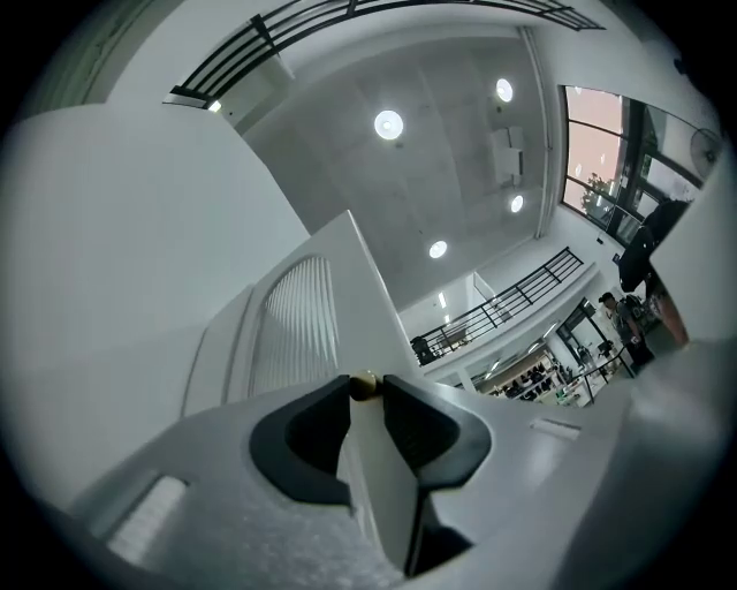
### Tell me which of the point at (337, 130) and the point at (471, 232) sits nearer to the lens.
It looks like the point at (337, 130) is nearer.

### Which is the closer of the two, the point at (382, 145) or the point at (494, 287)?
The point at (382, 145).

### Work out how far the point at (401, 141) is from the camera's viewpoint. Use m.
I'd estimate 3.30 metres.

### Say how far the point at (328, 217) is from the point at (494, 287). Use m.
approx 5.50 metres

